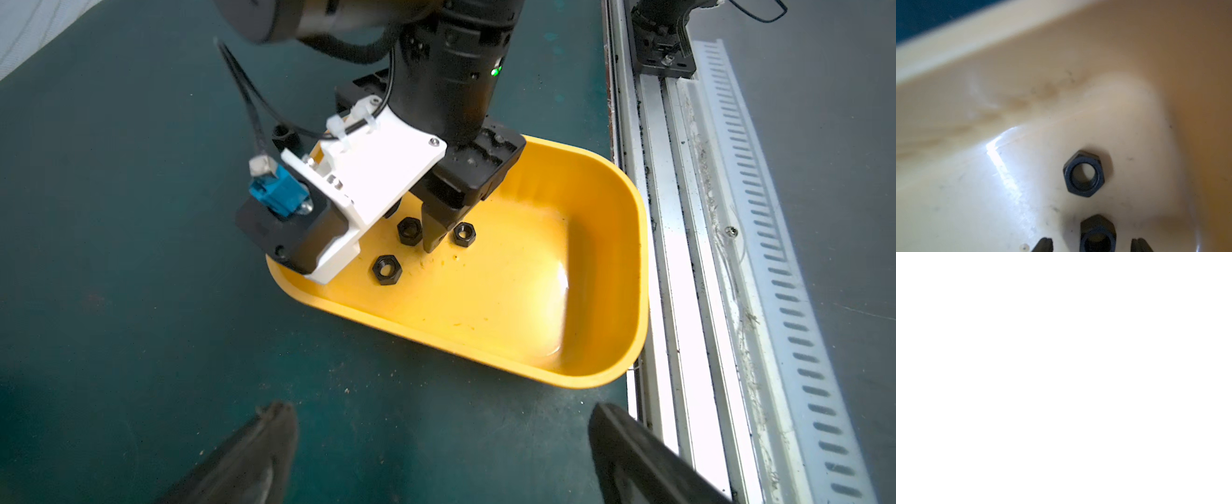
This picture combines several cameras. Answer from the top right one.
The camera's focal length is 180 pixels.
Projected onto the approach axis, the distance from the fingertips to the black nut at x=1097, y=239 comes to 12 millimeters.
